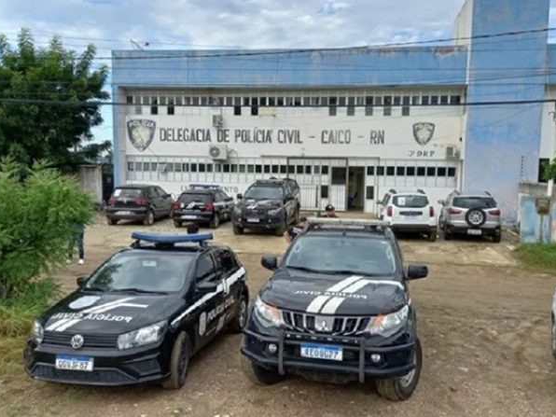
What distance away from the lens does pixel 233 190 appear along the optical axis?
23.9 meters

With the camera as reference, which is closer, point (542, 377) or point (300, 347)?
point (300, 347)

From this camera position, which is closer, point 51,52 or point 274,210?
point 274,210

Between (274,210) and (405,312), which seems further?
(274,210)

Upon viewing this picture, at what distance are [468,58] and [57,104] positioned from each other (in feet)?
56.9

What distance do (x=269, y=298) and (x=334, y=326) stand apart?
0.75 m

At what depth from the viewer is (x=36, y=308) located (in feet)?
22.3

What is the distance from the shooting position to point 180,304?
513 centimetres

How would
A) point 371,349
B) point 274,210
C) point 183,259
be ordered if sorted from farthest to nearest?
point 274,210, point 183,259, point 371,349

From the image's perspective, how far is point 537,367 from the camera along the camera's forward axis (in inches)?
223

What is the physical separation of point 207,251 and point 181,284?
893mm

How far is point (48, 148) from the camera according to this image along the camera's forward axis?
21.4 meters

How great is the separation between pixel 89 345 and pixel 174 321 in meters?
0.82

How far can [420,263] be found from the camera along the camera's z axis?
41.3ft

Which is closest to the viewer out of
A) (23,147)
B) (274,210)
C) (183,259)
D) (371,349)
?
(371,349)

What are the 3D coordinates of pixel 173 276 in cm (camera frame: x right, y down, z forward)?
(-122, 80, 565)

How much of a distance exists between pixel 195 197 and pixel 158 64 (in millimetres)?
9045

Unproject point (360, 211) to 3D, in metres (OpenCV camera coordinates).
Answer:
(4.10, 0.14, 23.42)

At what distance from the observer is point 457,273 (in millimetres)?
11537

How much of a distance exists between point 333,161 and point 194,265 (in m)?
18.0

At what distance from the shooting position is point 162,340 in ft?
15.3

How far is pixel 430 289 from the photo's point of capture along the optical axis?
9796 millimetres

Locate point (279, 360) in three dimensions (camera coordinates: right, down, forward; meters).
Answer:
(0.01, 1.39, 4.35)
